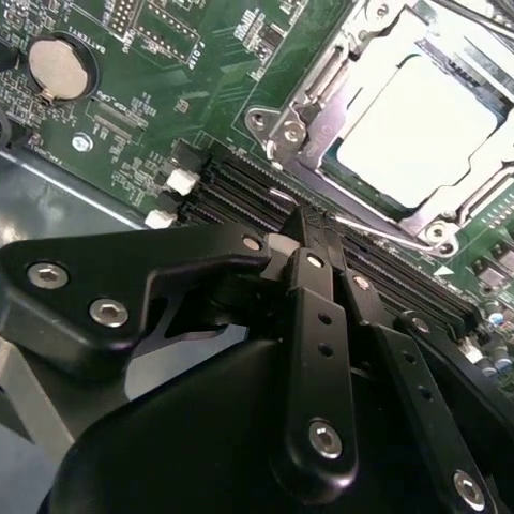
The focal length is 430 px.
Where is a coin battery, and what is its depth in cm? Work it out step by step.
Position in the image: (57, 66)
Endpoints: (31, 77), (94, 56)
Size in pixels = √((94 - 31)² + (77 - 56)²) = 66 px
Physical size ≈ 2.3 cm
Distance = focal length × physical size / size in pixels = 430 × 2.3 / 66 = 15.0 cm
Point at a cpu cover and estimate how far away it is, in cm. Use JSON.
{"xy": [339, 77], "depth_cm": 13.7}
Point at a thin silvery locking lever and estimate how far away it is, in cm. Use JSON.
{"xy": [367, 228], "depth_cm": 17.6}
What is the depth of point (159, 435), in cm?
5.9
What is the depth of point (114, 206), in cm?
17.6
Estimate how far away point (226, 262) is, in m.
0.10
